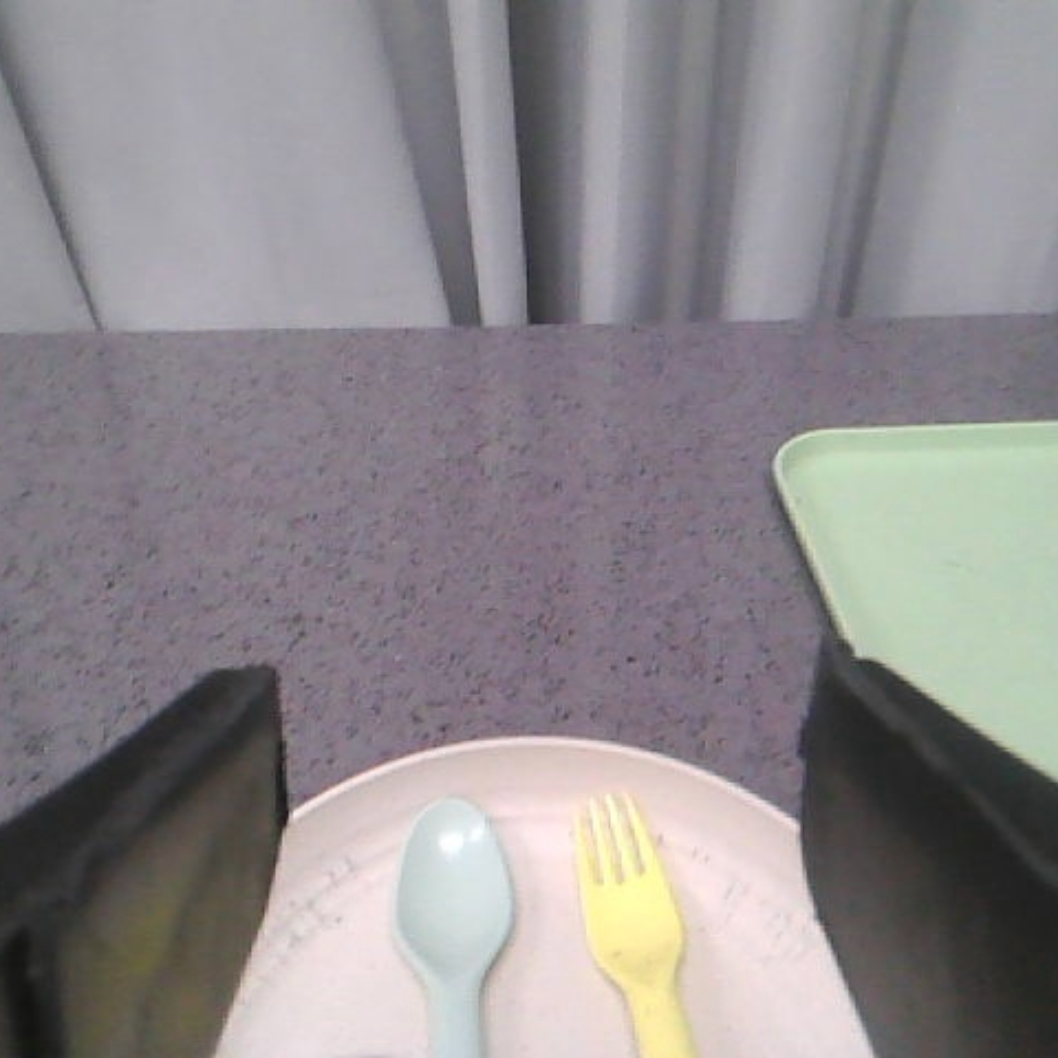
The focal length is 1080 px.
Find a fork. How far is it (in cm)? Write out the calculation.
Pixel: (633, 926)
Edges: (588, 934), (682, 922)
Apparent span = sqrt((682 - 588)^2 + (934 - 922)^2) = 95 px
True span: about 2.6 cm
Depth = focal length * true span / apparent span = 1080 * 2.6 / 95 = 29.6 cm
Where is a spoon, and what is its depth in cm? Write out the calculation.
Pixel: (452, 887)
Edges: (395, 927), (510, 927)
Apparent span = 510 - 395 = 115 px
True span: about 3.1 cm
Depth = focal length * true span / apparent span = 1080 * 3.1 / 115 = 29.1 cm
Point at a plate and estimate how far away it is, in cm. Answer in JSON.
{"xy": [329, 990], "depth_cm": 28.7}
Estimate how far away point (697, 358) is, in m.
0.58
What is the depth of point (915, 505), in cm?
45.6
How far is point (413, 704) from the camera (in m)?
0.37
